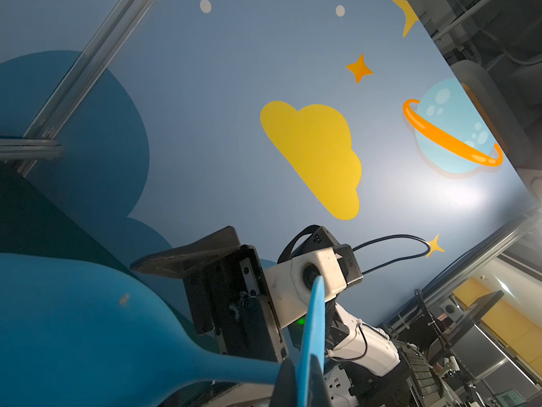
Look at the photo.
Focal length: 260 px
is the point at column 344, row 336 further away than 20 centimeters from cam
Yes
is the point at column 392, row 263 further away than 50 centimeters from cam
Yes
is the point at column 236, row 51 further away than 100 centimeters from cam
No
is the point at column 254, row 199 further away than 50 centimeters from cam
Yes
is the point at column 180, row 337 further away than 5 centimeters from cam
Yes
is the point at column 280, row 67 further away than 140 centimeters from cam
No
